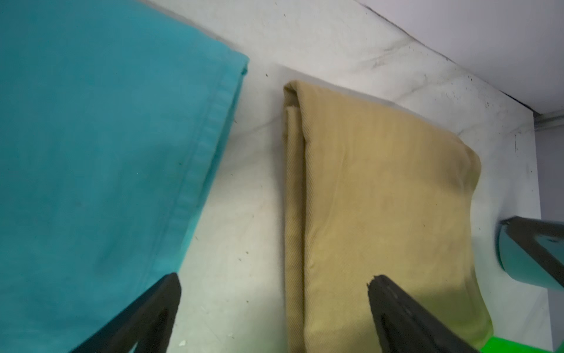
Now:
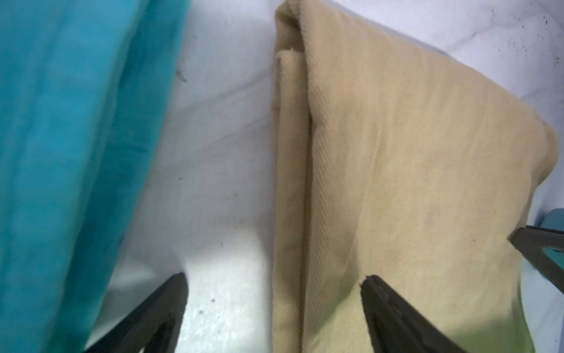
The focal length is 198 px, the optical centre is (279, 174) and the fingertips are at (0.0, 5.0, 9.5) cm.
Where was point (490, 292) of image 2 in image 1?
[442, 265]
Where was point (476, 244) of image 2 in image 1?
[426, 228]
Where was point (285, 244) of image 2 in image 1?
[291, 215]
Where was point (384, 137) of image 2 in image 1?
[347, 150]
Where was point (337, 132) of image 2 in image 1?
[319, 148]
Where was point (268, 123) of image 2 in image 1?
[280, 144]
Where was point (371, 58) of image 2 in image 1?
[337, 110]
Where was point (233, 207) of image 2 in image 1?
[260, 193]
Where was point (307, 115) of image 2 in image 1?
[302, 138]
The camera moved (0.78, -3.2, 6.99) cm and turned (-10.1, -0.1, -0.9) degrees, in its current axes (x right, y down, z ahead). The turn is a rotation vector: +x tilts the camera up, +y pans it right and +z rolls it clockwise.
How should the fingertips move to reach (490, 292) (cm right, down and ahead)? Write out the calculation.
In image 1: (442, 265)
Lens distortion: small
With the camera's turn undone = (442, 265) rotated by (10.1, 0.1, 0.9) degrees = (431, 228)
Parallax in y = 228 - 292 = -64 px
Pixels from centre = 228 - 174 = 54 px
Depth = (focal length * move down - pixels from centre * move ahead) / parallax = (198 * (-3.2) - 54 * 6.99) / (-64) = (-633.6 - 377.46) / (-64) = -1011.06 / (-64) = 15.8 cm
Right of the camera ≈ 16.9 cm
Down from the camera ≈ 8.9 cm
Offset = (right, down, depth) - fingertips = (16.9, 8.9, 15.8) - (0.0, 5.0, 9.5) = (16.9, 3.9, 6.3) cm
Between the fingers? no
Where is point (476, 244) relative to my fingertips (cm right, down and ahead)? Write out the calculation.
In image 1: (426, 228)
Lens distortion: small
With the camera's turn undone = (426, 228) rotated by (10.1, 0.1, 0.9) degrees = (421, 194)
Parallax in x = 421 - 476 = -55 px
Pixels from centre = 421 - 279 = 142 px
Depth = (focal length * move right - pixels from centre * move ahead) / parallax = (198 * 0.78 - 142 * 6.99) / (-55) = (154.44 - 992.58) / (-55) = -838.14 / (-55) = 15.2 cm
Right of the camera ≈ 15.2 cm
Down from the camera ≈ 5.1 cm
Offset = (right, down, depth) - fingertips = (15.2, 5.1, 15.2) - (0.0, 5.0, 9.5) = (15.2, 0.1, 5.7) cm
Between the fingers? no
